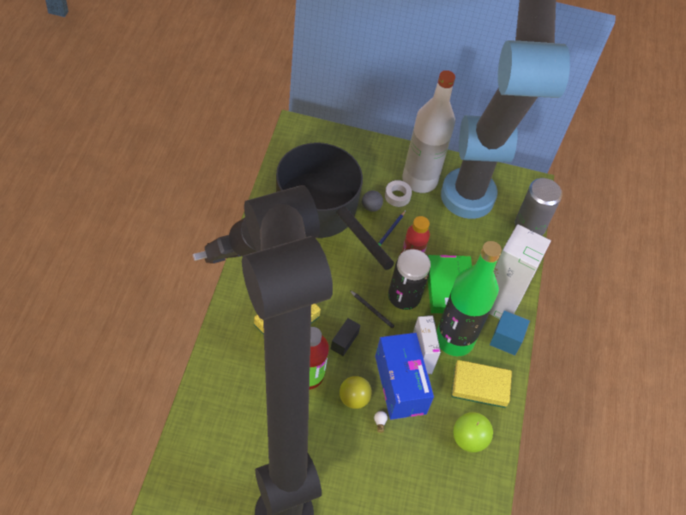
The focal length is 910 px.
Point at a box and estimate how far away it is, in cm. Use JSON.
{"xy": [404, 376], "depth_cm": 157.7}
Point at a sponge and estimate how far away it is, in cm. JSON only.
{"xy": [481, 384], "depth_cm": 163.7}
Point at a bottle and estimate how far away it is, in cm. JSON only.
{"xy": [469, 304], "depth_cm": 154.2}
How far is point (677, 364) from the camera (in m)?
2.76
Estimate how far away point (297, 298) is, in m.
0.97
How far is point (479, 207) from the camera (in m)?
1.85
